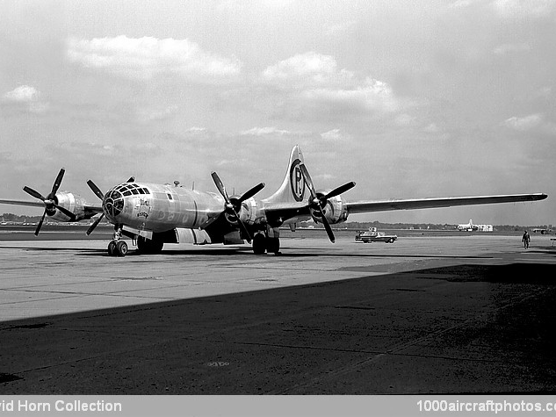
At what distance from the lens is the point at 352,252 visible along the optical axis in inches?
1732

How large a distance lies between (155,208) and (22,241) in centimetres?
2571

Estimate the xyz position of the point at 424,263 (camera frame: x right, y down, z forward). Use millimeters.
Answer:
(7148, 2700, 30142)

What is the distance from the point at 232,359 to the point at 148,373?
4.17 ft

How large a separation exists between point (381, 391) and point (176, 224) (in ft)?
102

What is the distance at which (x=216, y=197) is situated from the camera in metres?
41.2

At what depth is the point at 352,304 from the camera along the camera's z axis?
1430 centimetres

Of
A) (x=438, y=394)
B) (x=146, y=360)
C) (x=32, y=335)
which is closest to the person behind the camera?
(x=438, y=394)

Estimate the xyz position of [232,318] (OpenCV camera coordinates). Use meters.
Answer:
(-0.89, 2.13, 11.88)

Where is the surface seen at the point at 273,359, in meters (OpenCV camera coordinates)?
(-0.06, 2.01, 8.17)

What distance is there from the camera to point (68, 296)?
15.2m

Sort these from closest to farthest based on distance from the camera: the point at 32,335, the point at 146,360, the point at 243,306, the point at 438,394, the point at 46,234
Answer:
the point at 438,394, the point at 146,360, the point at 32,335, the point at 243,306, the point at 46,234

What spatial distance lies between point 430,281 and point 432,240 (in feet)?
203

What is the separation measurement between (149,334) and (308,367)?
3.33 meters

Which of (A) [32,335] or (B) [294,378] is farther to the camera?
(A) [32,335]

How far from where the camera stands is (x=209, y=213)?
129ft

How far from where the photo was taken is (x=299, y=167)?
4900 centimetres

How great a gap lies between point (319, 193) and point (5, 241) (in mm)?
30890

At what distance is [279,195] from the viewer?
158 ft

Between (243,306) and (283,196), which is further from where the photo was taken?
(283,196)

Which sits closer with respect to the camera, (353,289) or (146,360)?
(146,360)

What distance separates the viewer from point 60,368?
748cm

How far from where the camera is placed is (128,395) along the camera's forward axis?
6.30 metres
